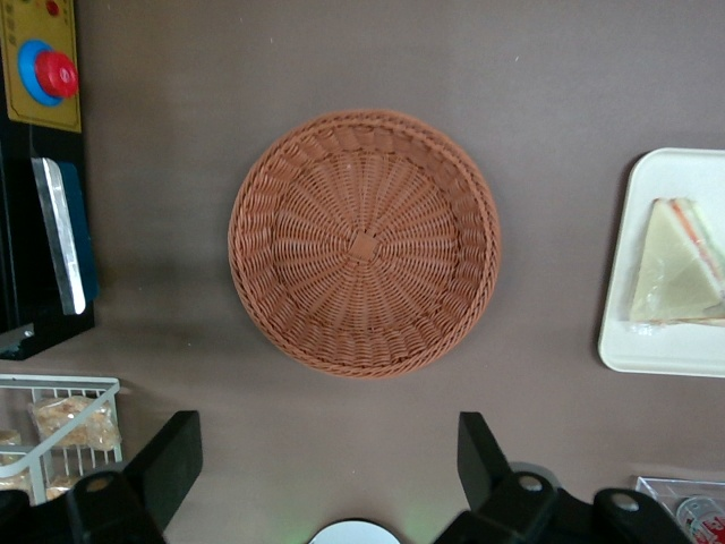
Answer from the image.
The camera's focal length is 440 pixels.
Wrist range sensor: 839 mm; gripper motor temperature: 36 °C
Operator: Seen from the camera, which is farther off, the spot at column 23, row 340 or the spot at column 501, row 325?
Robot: the spot at column 501, row 325
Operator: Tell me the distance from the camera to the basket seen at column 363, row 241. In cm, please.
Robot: ~51 centimeters
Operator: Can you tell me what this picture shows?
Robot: A robot's black gripper is above a grey surface with a round woven basket in the middle, a wrapped sandwich on a white tray to the right, a white wire basket of packaged food at lower left, and a black device with a red button on a yellow panel at upper left.
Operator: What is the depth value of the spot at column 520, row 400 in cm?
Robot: ~56 centimeters
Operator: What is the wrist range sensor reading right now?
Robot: 839 mm
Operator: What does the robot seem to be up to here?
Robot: It may be about to move food items to or from the containers, though its gripper is holding nothing visible.
